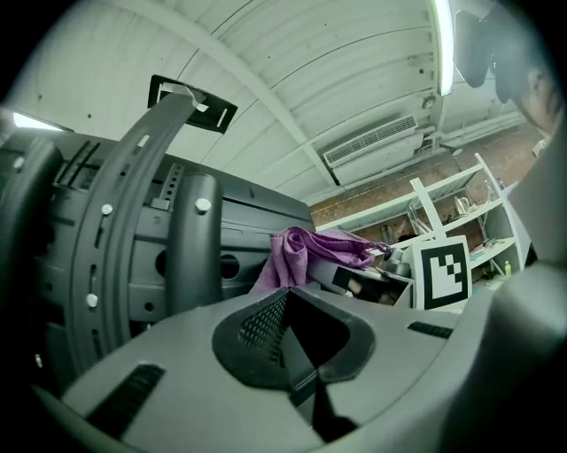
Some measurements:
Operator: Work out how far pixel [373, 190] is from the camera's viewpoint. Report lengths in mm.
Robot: 1883 mm
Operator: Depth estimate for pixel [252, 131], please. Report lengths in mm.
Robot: 1326 mm
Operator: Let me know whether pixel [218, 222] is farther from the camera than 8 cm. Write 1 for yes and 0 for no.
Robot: 1
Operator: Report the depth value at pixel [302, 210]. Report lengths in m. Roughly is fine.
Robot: 0.54 m
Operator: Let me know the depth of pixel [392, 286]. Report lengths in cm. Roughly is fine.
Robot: 9 cm
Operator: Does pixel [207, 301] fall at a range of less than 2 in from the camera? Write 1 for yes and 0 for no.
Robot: 0
